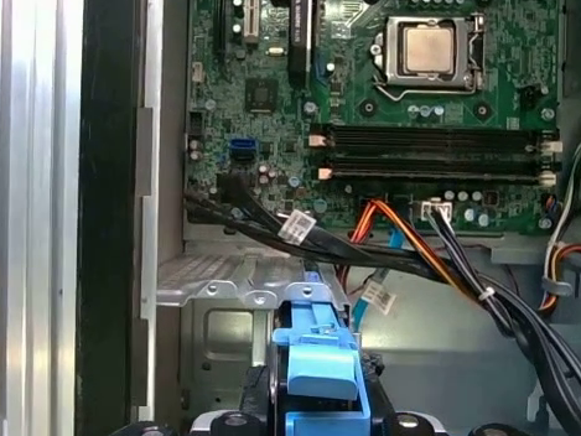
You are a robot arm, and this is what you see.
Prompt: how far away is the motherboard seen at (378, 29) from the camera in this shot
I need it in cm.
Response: 31.9 cm

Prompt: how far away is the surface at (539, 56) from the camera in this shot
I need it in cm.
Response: 32.1 cm

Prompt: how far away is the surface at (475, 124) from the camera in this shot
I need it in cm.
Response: 32.2 cm

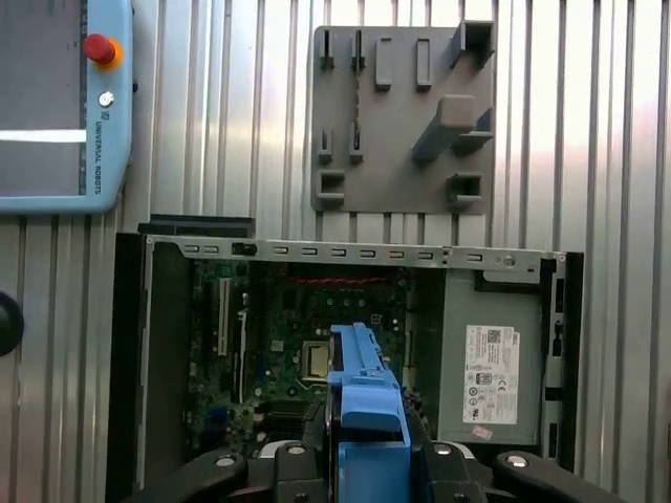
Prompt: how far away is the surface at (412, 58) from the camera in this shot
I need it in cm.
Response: 47.6 cm

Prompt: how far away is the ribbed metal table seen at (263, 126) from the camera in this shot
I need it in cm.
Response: 48.8 cm

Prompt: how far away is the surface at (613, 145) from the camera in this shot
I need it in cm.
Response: 48.2 cm

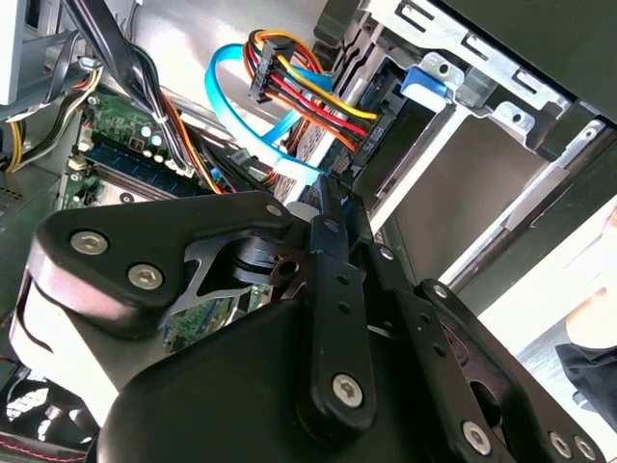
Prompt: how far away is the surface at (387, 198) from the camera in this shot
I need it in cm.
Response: 17.0 cm

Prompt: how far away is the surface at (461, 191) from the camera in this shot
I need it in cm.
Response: 22.7 cm

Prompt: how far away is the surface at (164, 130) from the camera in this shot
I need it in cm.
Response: 23.8 cm

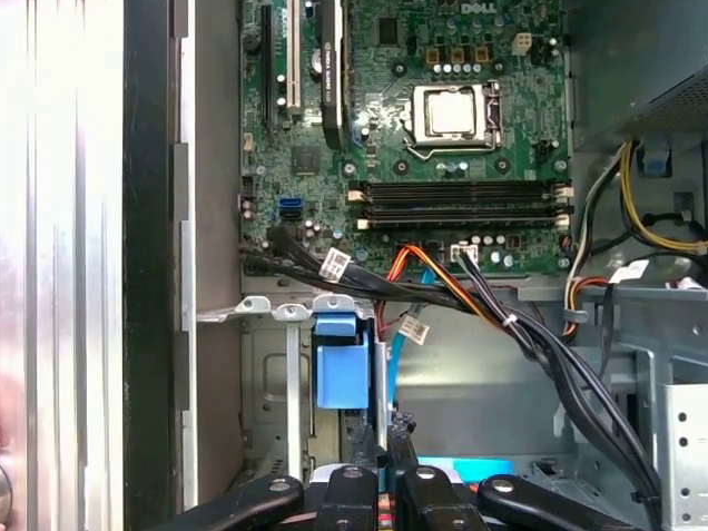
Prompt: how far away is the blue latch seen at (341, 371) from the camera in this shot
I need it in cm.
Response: 18.4 cm

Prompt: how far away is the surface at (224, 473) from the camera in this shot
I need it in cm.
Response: 27.0 cm

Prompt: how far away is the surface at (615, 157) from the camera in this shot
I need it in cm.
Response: 31.9 cm

